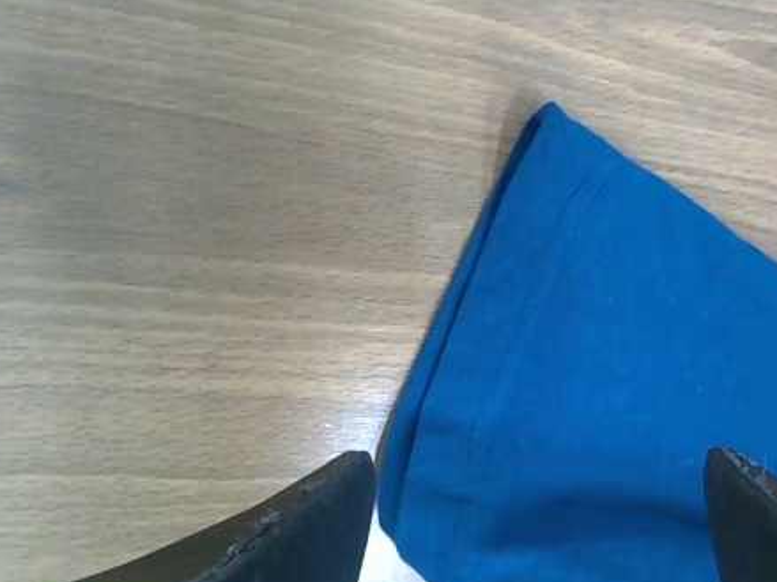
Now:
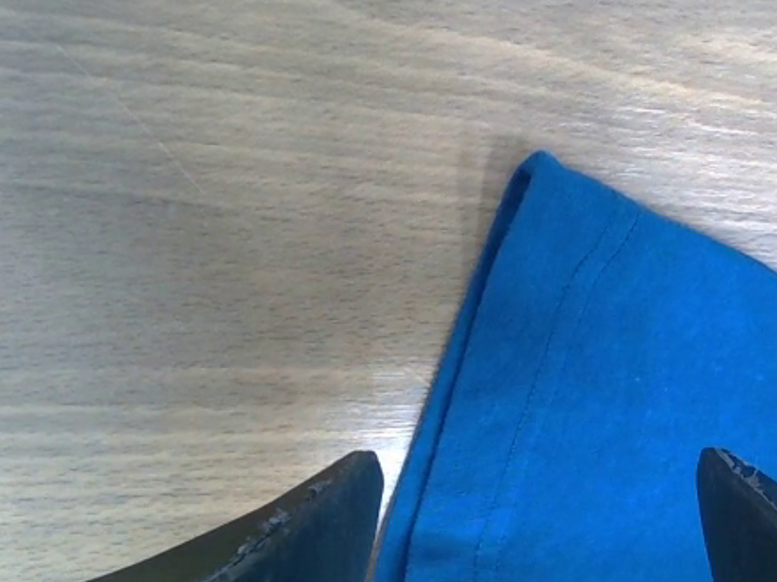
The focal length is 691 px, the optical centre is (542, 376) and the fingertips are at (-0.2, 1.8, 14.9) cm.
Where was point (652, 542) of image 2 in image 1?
[614, 444]
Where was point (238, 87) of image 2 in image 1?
[286, 38]
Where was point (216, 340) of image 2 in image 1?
[254, 238]
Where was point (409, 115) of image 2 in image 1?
[416, 70]
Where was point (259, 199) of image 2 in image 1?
[297, 125]
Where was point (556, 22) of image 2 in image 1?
[528, 7]
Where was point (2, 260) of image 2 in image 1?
[91, 160]
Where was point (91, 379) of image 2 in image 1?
[149, 264]
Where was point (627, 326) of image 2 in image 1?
[605, 253]
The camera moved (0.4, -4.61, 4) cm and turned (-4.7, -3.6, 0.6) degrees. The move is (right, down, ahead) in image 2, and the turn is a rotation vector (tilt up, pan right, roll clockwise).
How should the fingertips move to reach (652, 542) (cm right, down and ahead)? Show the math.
In image 1: (614, 444)
Lens distortion: small
Without the rotation = (614, 444) rotated by (4.7, 3.6, -0.6) degrees = (658, 386)
Shift in y = 386 - 542 = -156 px
Pixels from centre = 386 - 376 = 10 px
Depth = (focal length · move down - pixels from centre · move ahead) / shift = (691 · (-4.61) - 10 · 4) / (-156) = (-3185.51 - 40) / (-156) = -3225.51 / (-156) = 20.7 cm
Right of the camera = (x - centre x) · depth / focal length = (652 - 542) · 20.7 / 691 = 3.3 cm
Down from the camera = (y - centre y) · depth / focal length = (542 - 376) · 20.7 / 691 = 5.0 cm
From the fingertips = (right, down, depth) - fingertips = (3.3, 5.0, 20.7) - (-0.2, 1.8, 14.9) = (3.5, 3.2, 5.8) cm
Between the fingers? no
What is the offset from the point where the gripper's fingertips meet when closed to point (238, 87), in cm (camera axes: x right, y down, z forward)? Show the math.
In image 1: (286, 38)
Lens distortion: small
Without the rotation = (286, 38) rotated by (4.7, 3.6, -0.6) degrees = (320, -24)
Shift in y = -24 - 87 = -111 px
Pixels from centre = -24 - 376 = -400 px
Depth = (focal length · move down - pixels from centre · move ahead) / shift = (691 · (-4.61) - (-400) · 4) / (-111) = (-3185.51 - (-1600)) / (-111) = -1585.51 / (-111) = 14.3 cm
Right of the camera = (x - centre x) · depth / focal length = (238 - 542) · 14.3 / 691 = -6.3 cm
Down from the camera = (y - centre y) · depth / focal length = (87 - 376) · 14.3 / 691 = -6.0 cm
From the fingertips = (right, down, depth) - fingertips = (-6.3, -6.0, 14.3) - (-0.2, 1.8, 14.9) = (-6.1, -7.8, -0.6) cm
Between the fingers? no
